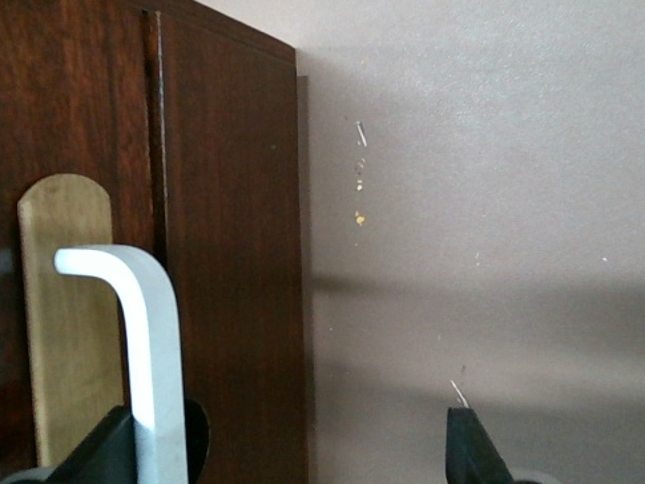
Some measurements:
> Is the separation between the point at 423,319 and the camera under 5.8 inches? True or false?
False.
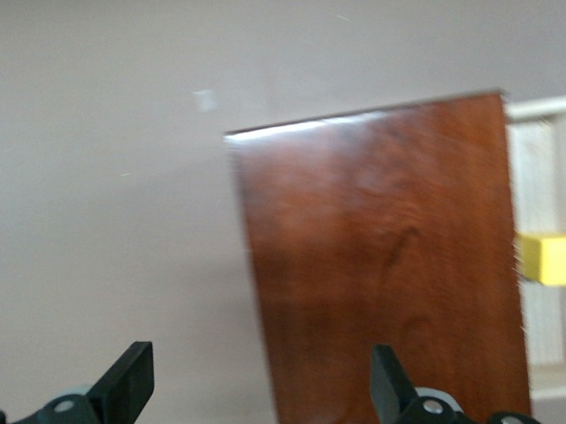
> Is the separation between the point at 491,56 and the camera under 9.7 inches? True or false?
False.
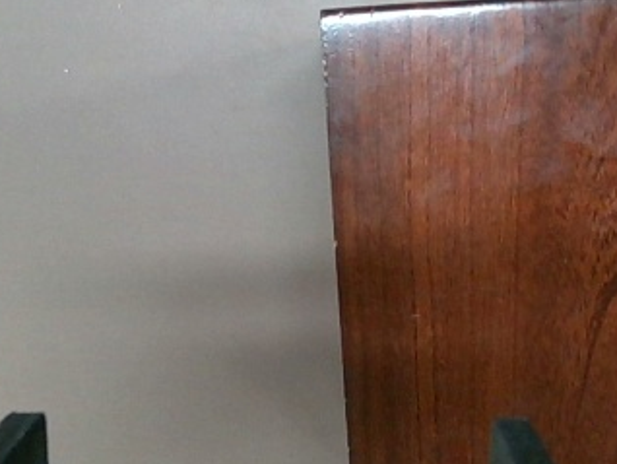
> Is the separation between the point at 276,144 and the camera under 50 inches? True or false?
True.
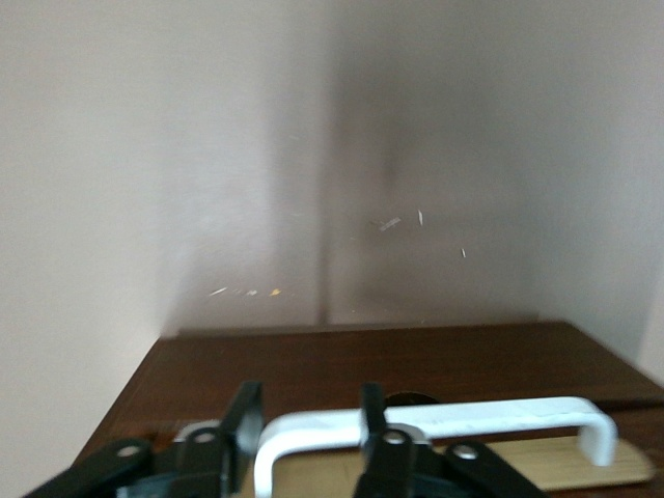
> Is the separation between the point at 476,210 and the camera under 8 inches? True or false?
False.
